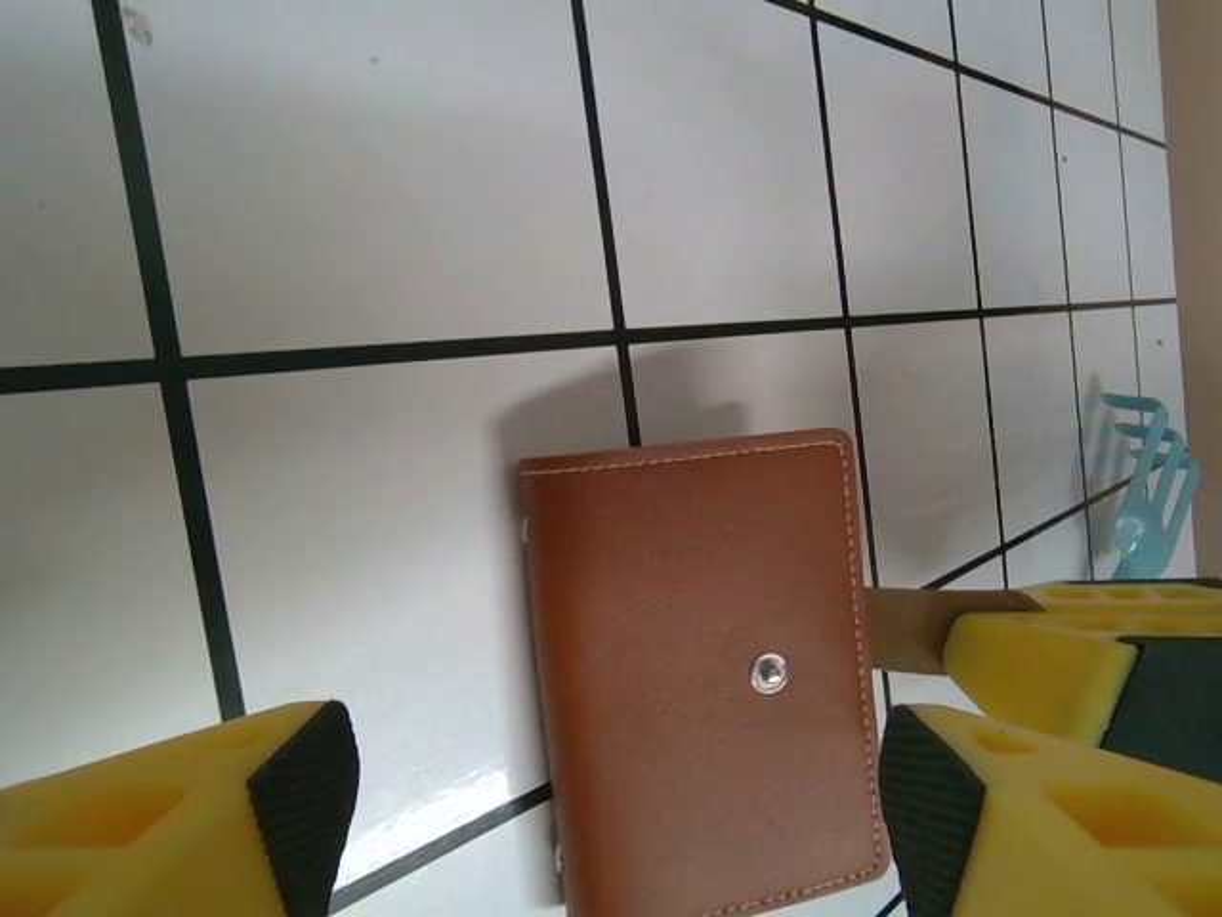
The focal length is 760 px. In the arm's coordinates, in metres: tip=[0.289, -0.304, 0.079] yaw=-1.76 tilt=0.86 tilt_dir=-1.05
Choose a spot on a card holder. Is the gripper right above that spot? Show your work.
Card holder: at (697, 660)
Going straight down, the gripper lands at: (379, 656)
Offset right in the image ≈ 0.057 m
Offset up in the image ≈ -0.004 m
Image right, in the arm's axes = (cos(yaw), sin(yaw)) = (cos(-1.76), sin(-1.76)) = (-0.188, -0.982)
Image up, in the arm's axes = (-sin(yaw), cos(yaw)) = (0.982, -0.188)
Move = offset right * image right + offset up * image up = 0.057 * (-0.188, -0.982) + (-0.004) * (0.982, -0.188) = (-0.015, -0.055) m
Target = tip + move = (0.289, -0.304) + (-0.015, -0.055) = (0.274, -0.359) m
Length of the move = sqrt((-0.015)^2 + (-0.055)^2) = 0.057 m
Lined up (within 0.02 m)? 0.057 >= 0.02, so no
